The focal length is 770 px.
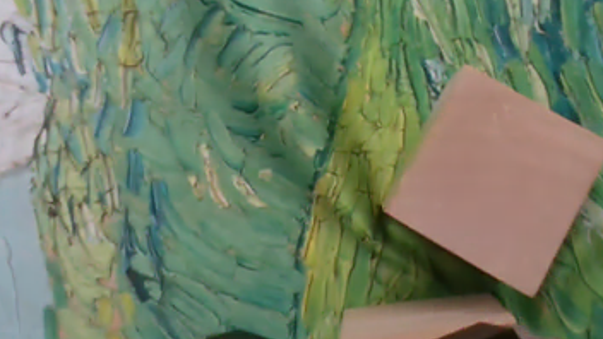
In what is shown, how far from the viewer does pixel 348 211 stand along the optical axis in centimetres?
31.9

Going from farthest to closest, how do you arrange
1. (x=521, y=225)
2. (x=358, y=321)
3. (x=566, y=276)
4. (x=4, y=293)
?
(x=4, y=293) → (x=566, y=276) → (x=358, y=321) → (x=521, y=225)

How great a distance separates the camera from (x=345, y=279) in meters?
0.321

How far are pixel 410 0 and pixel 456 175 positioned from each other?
9.3 cm

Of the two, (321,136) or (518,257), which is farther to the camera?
(321,136)

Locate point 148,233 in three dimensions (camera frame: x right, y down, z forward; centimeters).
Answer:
(-6.2, 2.6, 32.7)

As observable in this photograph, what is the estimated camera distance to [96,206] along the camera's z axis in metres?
0.329

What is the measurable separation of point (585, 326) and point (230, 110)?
0.170m

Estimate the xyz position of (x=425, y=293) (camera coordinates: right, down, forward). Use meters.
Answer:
(0.051, 0.051, 0.318)

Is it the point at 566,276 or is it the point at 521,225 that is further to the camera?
the point at 566,276

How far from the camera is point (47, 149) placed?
33.1 centimetres

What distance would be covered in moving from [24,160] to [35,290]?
53 millimetres

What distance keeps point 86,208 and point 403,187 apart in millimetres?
140

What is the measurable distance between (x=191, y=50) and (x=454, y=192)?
130mm

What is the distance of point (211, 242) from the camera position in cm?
32.5

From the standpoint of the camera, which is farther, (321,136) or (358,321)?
(321,136)

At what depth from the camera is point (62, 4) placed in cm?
33.0

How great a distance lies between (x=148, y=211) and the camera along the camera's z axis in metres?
0.327

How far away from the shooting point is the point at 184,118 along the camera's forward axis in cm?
32.5

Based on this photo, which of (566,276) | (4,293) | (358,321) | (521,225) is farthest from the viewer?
(4,293)

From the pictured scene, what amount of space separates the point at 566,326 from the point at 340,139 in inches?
4.72

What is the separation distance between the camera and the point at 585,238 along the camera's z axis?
1.022 feet

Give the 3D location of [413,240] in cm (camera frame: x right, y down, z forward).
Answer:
(4.6, 2.9, 31.7)
